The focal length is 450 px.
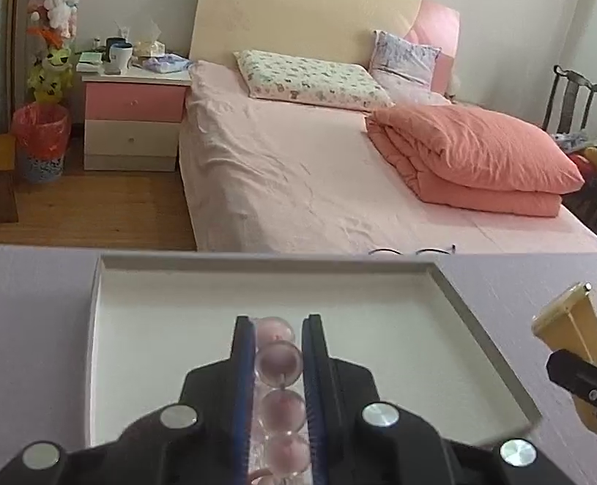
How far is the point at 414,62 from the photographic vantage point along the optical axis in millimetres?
2200

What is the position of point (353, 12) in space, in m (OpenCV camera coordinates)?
(0.293, -1.171, 2.084)

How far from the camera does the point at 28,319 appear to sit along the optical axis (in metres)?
0.309

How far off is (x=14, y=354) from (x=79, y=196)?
1593 millimetres

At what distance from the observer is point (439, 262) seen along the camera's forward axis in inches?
20.62

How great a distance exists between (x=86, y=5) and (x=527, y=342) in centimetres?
214.2

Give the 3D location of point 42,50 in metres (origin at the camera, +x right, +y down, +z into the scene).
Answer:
(-1.130, -0.839, 1.623)

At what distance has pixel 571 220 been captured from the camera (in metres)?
1.561

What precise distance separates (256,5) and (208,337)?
6.515 feet

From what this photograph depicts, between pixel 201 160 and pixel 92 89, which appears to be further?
pixel 92 89

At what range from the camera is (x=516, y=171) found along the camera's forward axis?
1348mm

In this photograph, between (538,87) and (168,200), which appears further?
(538,87)

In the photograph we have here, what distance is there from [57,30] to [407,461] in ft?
6.793

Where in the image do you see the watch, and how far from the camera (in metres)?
[574, 329], 0.204 metres

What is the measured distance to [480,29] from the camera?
2.430m

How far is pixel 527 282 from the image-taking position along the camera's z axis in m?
0.538

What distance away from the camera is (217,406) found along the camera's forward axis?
79 millimetres

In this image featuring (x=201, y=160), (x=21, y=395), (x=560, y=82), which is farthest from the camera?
(x=560, y=82)

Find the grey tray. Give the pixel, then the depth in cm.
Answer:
(490, 354), 36.4 cm

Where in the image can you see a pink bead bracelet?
[281,409]
